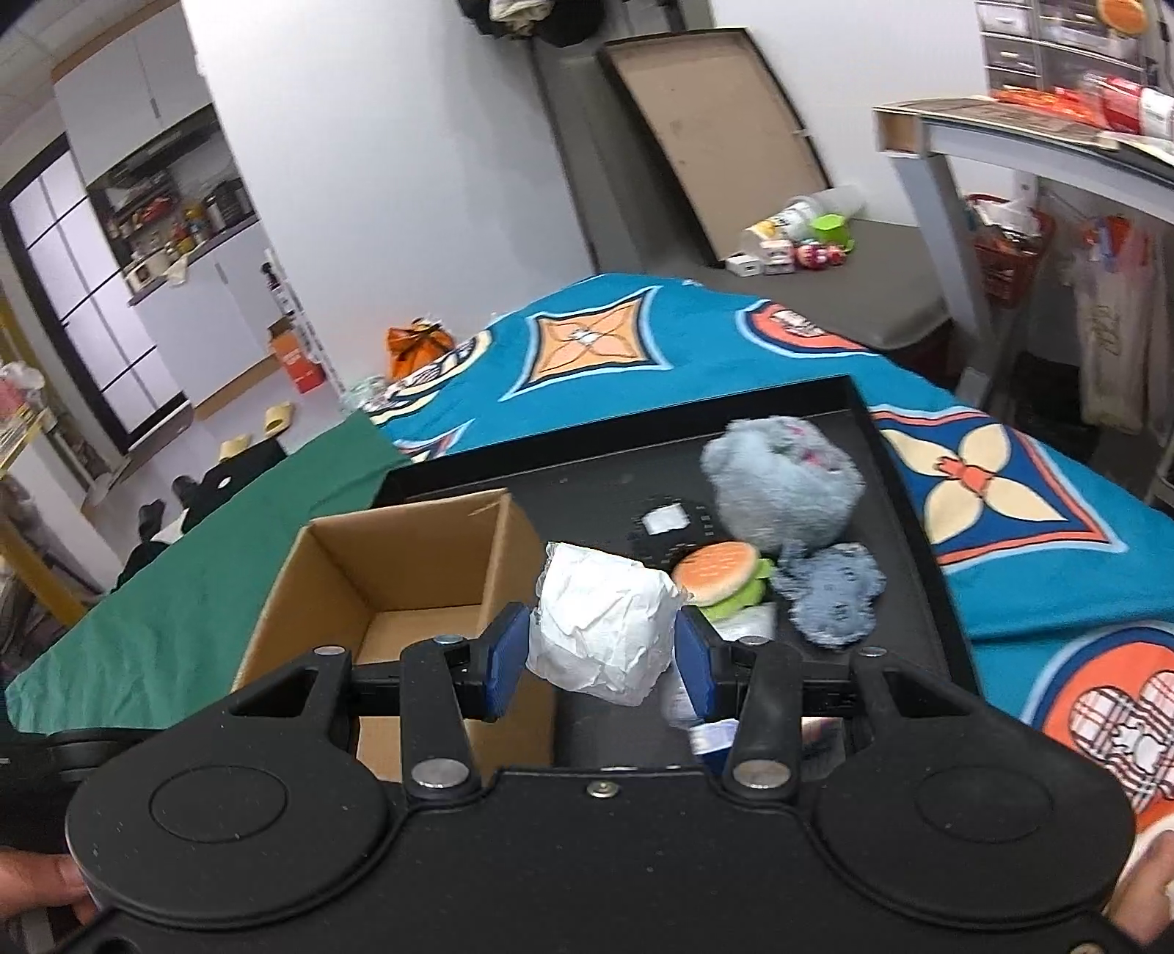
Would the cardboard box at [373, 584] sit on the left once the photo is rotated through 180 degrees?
No
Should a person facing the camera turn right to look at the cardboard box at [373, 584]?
Yes
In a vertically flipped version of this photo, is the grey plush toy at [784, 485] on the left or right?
Right
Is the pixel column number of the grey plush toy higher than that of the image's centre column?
Yes
